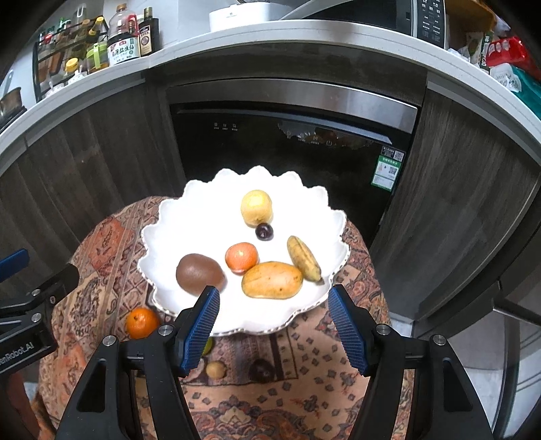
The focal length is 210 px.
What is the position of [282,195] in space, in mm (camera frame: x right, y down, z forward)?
(16, -64, 353)

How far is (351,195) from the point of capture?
41.5cm

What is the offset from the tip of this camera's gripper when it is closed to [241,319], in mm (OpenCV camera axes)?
(-39, 66, 104)

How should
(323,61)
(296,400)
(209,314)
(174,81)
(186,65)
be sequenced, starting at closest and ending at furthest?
1. (209,314)
2. (296,400)
3. (323,61)
4. (186,65)
5. (174,81)

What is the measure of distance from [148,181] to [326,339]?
2.068 feet

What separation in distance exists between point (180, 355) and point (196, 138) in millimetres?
557

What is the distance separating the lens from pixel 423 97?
0.698 feet

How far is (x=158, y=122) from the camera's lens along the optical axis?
1.603 feet

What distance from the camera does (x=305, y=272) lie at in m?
0.247

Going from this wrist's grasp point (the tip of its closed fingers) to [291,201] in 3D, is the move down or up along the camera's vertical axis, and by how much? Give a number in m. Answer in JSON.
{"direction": "up", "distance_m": 0.089}

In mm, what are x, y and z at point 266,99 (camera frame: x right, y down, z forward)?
(-13, -261, 349)

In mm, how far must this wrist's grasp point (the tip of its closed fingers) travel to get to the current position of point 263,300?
137

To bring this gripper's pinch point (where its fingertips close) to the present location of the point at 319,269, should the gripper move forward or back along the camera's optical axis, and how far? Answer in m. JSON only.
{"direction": "forward", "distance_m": 0.114}

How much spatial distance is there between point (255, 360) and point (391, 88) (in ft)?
1.406

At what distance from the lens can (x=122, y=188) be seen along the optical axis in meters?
0.470

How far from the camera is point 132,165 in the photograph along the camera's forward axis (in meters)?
0.473

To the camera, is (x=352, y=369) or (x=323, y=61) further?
(x=323, y=61)

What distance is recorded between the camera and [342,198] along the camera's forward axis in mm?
432

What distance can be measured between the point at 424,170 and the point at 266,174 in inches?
11.61

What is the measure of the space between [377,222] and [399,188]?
104 millimetres

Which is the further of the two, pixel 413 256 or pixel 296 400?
pixel 413 256

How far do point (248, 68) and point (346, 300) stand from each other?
1.397ft

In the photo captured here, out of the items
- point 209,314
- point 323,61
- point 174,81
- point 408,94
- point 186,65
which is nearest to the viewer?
point 209,314

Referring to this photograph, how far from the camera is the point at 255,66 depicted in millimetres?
306

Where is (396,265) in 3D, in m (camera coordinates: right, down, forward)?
(0.325, 0.085, 0.476)

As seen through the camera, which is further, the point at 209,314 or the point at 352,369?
the point at 352,369

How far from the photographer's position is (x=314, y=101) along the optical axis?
313mm
